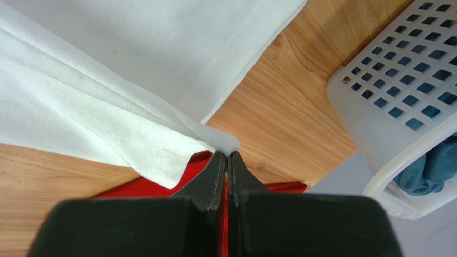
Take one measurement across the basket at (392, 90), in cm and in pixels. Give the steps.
True size: about 17.2 cm
Opposite edges: (392, 22), (392, 215)
Size in the image = 215 - 22 = 193 px
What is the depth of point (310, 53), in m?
0.190
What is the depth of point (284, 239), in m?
0.030
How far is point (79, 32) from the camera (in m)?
0.123
